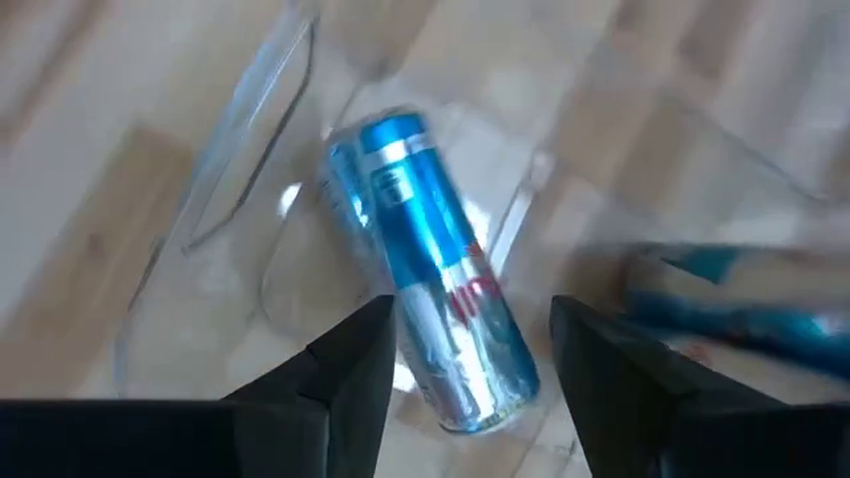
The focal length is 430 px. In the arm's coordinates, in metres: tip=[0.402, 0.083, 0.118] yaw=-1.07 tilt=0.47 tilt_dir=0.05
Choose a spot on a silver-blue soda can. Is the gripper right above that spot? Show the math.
Silver-blue soda can: pixel (465, 349)
Spot straight below the gripper: (425, 298)
Offset right in the picture ≈ 0.017 m
Offset up in the picture ≈ -0.019 m
Picture right, in the arm's axes = (cos(yaw), sin(yaw)) = (cos(-1.07), sin(-1.07)) = (0.480, -0.877)
Picture up, in the arm's axes = (-sin(yaw), cos(yaw)) = (0.877, 0.480)
Move = offset right · picture right + offset up · picture up = 0.017 · (0.480, -0.877) + (-0.019) · (0.877, 0.480) = (-0.009, -0.024) m
Target = tip + move = (0.402, 0.083) + (-0.009, -0.024) = (0.393, 0.059) m
Length of the move = √((-0.009)² + (-0.024)²) = 0.026 m
Lined up (within 0.02 m)? 0.026 ≥ 0.02, so no
